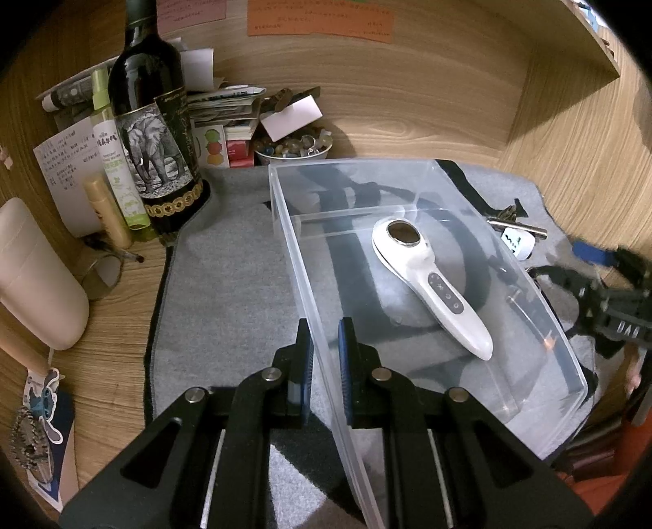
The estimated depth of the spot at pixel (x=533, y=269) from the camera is 0.244 m.
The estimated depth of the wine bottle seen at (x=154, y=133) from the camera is 0.144 m.
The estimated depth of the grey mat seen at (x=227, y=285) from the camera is 0.204 m.
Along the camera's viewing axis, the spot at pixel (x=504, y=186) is 0.360 m out.
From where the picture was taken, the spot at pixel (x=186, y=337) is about 0.170 m away.
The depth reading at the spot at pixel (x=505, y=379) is 0.158 m.
